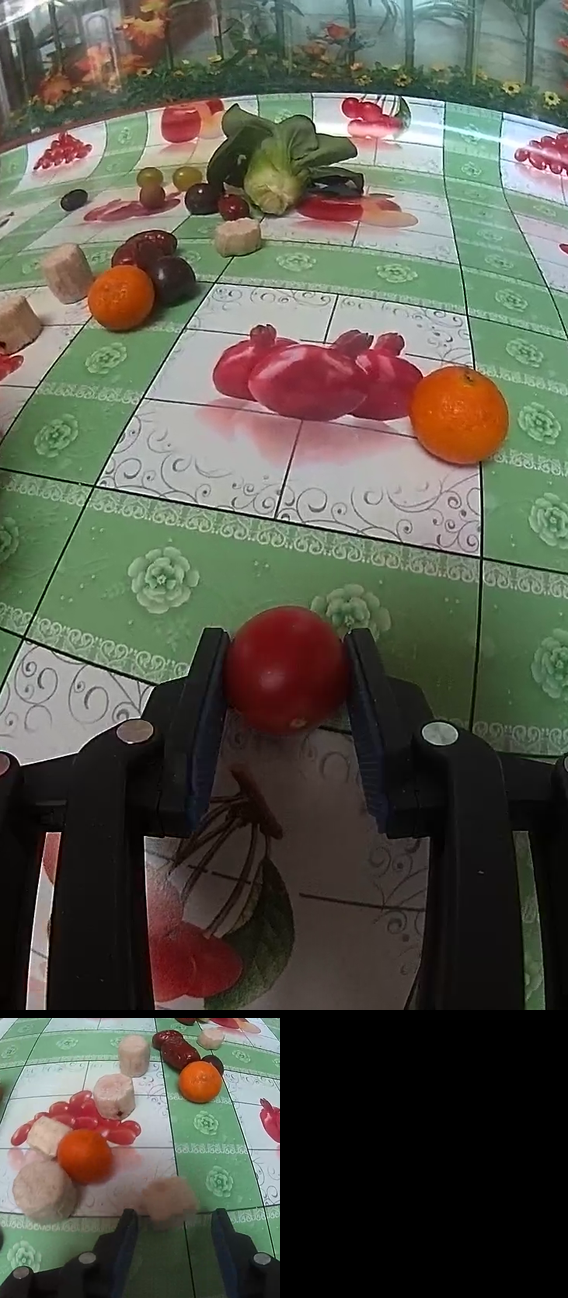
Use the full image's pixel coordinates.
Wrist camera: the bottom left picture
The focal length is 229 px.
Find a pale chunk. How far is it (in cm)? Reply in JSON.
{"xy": [168, 1199], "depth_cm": 11.9}
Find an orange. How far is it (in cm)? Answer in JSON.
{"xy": [84, 1155], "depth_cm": 11.3}
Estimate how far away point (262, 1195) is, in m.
0.150
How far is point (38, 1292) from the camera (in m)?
0.062
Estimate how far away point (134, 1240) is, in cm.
10.2
